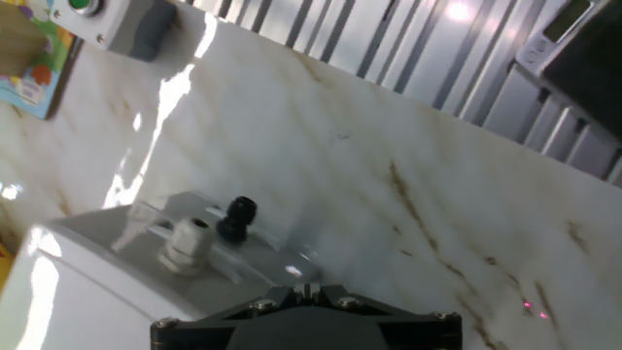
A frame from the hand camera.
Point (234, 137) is 0 millimeters above the work surface.
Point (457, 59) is 0 millimeters above the work surface.
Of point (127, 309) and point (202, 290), point (202, 290) is lower.
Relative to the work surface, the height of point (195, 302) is 186 millimeters.
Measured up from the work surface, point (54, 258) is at 201 millimeters.
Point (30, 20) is 15 millimeters above the work surface.
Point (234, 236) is 80 millimeters above the work surface.
